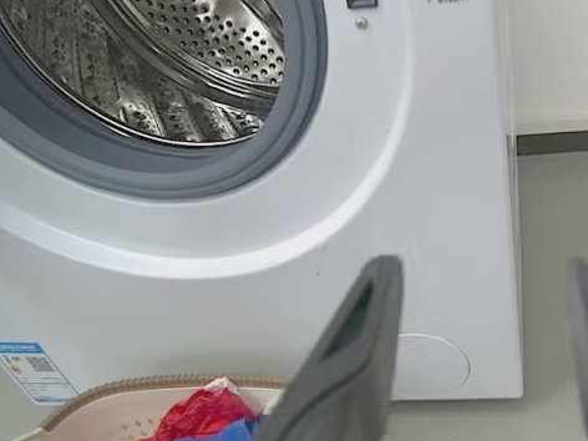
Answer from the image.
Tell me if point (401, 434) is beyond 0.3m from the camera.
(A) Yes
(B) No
(A)
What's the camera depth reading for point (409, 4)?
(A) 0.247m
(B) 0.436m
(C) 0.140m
(B)
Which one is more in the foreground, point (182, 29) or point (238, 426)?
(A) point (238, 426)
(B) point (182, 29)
(A)
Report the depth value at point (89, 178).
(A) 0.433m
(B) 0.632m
(B)
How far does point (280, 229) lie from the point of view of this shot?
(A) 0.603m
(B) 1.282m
(A)
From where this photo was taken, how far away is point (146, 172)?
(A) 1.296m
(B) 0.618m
(B)
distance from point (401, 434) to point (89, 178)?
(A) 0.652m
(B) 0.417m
(B)
